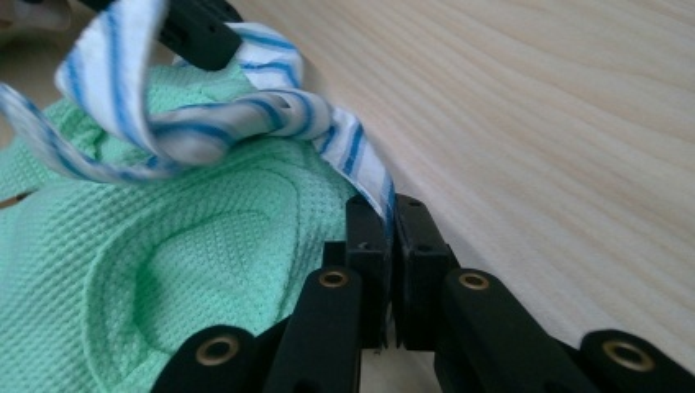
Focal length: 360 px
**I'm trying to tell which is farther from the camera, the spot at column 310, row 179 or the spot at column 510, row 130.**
spot at column 510, row 130

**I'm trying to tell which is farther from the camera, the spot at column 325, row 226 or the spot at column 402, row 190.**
spot at column 402, row 190

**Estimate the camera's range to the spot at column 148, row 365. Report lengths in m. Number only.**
0.088

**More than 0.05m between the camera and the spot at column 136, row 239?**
yep

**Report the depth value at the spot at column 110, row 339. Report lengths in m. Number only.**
0.088

